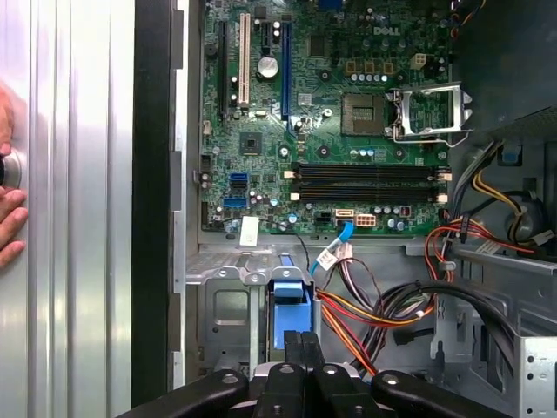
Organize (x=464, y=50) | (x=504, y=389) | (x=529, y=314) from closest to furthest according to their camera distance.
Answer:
(x=529, y=314), (x=504, y=389), (x=464, y=50)

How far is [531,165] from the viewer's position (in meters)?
0.352

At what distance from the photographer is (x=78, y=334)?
35.0 centimetres

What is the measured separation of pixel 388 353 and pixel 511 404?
0.394ft

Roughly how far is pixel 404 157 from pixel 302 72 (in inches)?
5.13

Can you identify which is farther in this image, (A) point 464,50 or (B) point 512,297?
(A) point 464,50

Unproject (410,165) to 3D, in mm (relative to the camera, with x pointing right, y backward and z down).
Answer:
(130, -339, -48)

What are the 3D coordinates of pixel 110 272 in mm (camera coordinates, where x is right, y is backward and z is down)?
(-172, -351, 60)

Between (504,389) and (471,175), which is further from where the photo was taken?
(471,175)

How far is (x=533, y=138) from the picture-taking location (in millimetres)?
325

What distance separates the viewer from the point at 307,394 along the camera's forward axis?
11.5cm

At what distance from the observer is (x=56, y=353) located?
13.72 inches

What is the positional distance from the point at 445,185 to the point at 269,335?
0.749 ft

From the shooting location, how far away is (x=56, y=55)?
346mm

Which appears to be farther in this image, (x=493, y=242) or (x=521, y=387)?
(x=493, y=242)

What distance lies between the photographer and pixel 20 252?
1.133 feet

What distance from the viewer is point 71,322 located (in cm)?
35.0

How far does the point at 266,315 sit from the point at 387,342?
21.0 centimetres

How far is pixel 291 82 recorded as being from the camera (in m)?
0.336

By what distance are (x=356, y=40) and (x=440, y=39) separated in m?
0.085

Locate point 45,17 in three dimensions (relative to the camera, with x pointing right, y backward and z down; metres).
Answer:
(-0.235, -0.344, -0.198)

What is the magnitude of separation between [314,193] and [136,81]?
19.4cm

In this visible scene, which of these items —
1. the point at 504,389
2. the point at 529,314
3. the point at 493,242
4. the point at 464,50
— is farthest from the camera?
the point at 464,50
